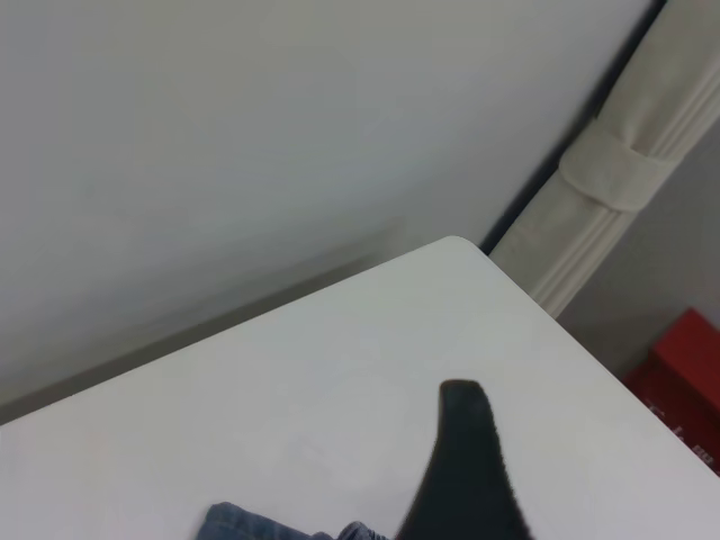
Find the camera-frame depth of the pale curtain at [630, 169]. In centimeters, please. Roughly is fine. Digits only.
119
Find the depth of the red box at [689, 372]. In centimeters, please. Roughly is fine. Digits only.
141
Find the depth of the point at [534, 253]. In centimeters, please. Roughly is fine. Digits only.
136
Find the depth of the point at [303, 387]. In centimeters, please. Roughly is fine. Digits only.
61
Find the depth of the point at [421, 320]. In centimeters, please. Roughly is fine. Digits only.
73
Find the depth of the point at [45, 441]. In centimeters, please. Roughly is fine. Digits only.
49
